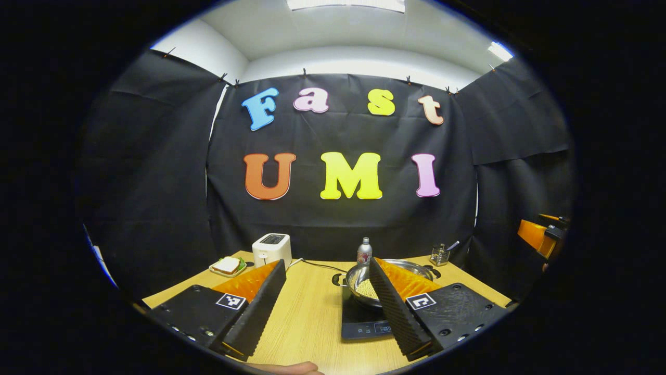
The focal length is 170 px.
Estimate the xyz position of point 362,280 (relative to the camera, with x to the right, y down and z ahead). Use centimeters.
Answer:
(9.2, 30.1, 41.4)

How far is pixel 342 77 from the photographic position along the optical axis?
37.65 inches

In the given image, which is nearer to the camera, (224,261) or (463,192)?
(224,261)

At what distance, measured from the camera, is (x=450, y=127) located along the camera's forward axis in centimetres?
82.6

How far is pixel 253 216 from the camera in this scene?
848mm

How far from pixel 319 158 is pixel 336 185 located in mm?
195

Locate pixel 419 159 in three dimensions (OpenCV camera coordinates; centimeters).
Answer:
(51.3, -20.6, 86.3)

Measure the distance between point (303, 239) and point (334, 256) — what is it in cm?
20.1

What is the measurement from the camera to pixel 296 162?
2.918ft

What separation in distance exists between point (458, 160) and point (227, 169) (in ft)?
4.67

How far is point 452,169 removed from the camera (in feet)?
2.68

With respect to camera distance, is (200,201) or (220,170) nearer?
(200,201)

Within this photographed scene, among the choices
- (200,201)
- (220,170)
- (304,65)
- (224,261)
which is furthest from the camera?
(304,65)

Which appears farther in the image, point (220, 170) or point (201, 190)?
point (220, 170)

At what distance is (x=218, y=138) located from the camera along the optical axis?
851mm

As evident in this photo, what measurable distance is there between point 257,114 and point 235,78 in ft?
2.16

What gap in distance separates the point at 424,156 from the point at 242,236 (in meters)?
1.20

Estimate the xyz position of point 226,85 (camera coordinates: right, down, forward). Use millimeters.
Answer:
(-840, -950, 862)

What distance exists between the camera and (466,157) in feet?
2.60

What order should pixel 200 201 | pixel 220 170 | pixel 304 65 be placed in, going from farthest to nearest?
1. pixel 304 65
2. pixel 220 170
3. pixel 200 201

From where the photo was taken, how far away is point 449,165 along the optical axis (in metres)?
0.83

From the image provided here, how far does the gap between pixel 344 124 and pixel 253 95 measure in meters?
0.69

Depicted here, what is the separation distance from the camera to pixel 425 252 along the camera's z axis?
0.80 m
